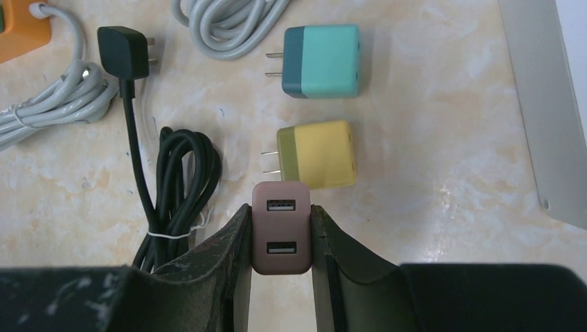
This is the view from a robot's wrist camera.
### Starting at the middle of the photo, does the path to the orange power strip head towards or away from the left border?
Towards.

### In a mirrored copy of this image, which would be further left, the orange power strip or the plug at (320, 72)?
The plug.

### Suppose the lens is sharp at the distance of the plug. Is the orange power strip blurry from being behind the focus or in front of the focus?
Behind the focus.

